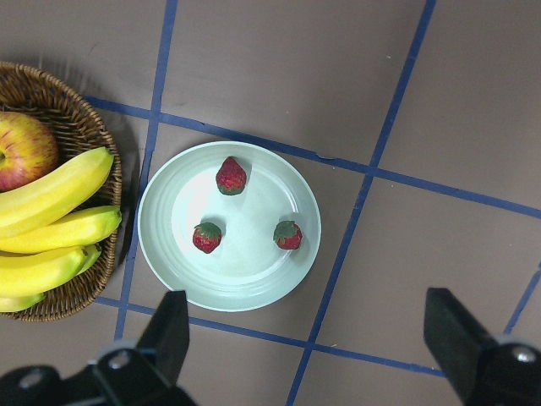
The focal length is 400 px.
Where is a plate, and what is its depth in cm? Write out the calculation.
Location: (247, 274)
Endpoints: (138, 226), (320, 226)
Apparent span = 320 − 138 = 182 px
True span ≈ 19.6 cm
Distance from the camera = focal length × true span ÷ apparent span = 400 × 19.6 ÷ 182 = 43.1 cm
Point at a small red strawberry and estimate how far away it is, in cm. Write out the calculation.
Location: (232, 175)
Endpoints: (220, 168), (242, 190)
Apparent span = √((242 − 220)² + (190 − 168)²) = 31 px
True span ≈ 3.1 cm
Distance from the camera = focal length × true span ÷ apparent span = 400 × 3.1 ÷ 31 = 40.0 cm
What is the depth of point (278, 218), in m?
0.441
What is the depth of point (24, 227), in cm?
36.1
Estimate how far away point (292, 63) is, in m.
0.397
